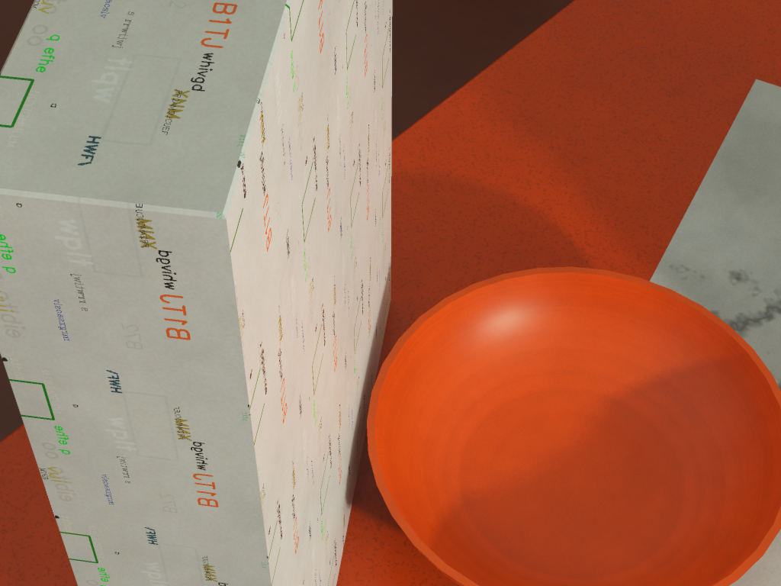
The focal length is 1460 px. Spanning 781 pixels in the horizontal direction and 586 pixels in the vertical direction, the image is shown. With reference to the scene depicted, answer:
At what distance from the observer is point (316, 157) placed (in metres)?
0.372

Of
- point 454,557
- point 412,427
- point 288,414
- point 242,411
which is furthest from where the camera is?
point 412,427

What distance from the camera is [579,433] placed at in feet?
1.896

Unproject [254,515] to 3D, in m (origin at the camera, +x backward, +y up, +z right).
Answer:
(-0.353, -0.054, -0.033)

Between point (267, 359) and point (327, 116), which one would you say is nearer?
point (267, 359)

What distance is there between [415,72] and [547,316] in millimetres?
1157

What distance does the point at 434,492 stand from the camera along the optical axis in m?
0.552

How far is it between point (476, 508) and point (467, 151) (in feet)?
0.647

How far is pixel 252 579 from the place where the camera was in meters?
0.378

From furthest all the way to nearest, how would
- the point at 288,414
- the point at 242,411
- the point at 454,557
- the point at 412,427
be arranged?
the point at 412,427, the point at 454,557, the point at 288,414, the point at 242,411

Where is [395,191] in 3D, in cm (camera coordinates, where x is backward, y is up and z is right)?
(-66.8, 4.6, 0.2)

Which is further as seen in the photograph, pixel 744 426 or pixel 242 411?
pixel 744 426

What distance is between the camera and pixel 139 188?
0.275 metres

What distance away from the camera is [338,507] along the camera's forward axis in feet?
1.688

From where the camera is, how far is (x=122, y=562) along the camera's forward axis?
382 millimetres

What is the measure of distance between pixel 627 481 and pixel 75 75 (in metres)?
0.331

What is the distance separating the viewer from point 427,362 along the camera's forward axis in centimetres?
57.4

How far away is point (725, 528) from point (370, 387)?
0.482ft

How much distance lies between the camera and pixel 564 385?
592 millimetres

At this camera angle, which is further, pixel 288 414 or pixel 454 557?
pixel 454 557

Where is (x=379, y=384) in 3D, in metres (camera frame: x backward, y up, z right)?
(-0.550, -0.035, -0.004)

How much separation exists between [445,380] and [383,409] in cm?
4.0

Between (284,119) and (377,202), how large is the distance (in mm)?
208
